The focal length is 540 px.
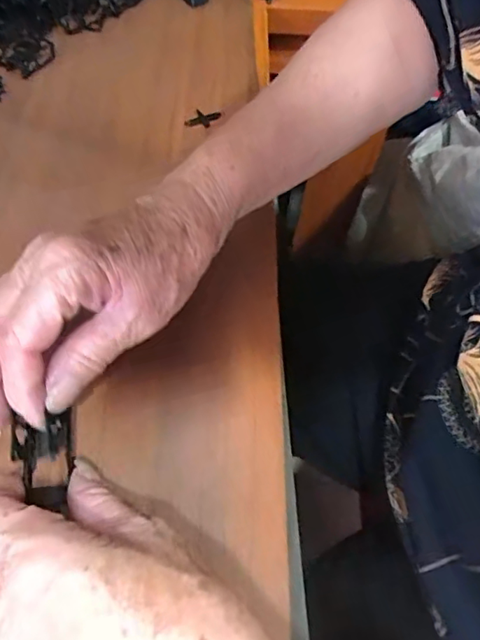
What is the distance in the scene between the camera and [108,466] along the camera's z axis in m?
0.270

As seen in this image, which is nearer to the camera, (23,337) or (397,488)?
(23,337)

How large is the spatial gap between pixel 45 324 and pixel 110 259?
3.8 centimetres

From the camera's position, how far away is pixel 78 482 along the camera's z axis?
242mm

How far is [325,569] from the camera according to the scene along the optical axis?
16.34 inches

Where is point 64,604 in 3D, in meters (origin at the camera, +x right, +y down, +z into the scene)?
(-0.058, 0.094, 0.179)

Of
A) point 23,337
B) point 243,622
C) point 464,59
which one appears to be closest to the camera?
point 243,622

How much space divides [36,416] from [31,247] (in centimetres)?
7.4

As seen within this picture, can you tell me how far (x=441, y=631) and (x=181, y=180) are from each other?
294 mm

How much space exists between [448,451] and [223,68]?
33.8 centimetres

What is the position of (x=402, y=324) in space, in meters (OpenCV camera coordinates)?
(0.135, 0.003, 0.467)

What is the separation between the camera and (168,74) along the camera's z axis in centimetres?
42.8

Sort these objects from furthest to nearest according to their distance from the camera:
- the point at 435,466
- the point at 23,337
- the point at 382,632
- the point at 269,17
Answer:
the point at 269,17, the point at 382,632, the point at 435,466, the point at 23,337

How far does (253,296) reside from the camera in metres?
0.322

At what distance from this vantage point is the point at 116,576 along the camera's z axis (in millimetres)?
186

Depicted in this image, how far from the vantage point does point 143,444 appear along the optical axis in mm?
279

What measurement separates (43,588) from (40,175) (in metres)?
0.274

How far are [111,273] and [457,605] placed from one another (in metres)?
0.262

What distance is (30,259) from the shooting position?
9.10 inches

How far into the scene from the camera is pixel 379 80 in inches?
12.17

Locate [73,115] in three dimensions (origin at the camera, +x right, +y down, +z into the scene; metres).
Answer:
(-0.125, -0.154, 0.393)

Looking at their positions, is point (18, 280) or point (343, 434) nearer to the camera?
point (18, 280)

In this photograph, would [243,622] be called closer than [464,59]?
Yes
